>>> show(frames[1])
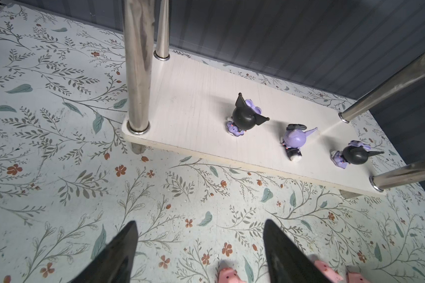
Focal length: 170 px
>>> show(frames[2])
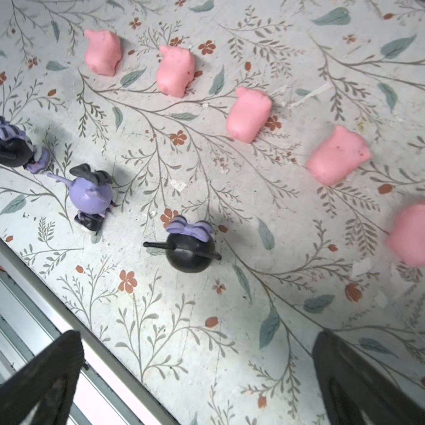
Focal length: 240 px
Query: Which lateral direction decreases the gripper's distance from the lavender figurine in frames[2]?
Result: Left
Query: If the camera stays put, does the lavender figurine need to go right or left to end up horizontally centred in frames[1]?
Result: Left
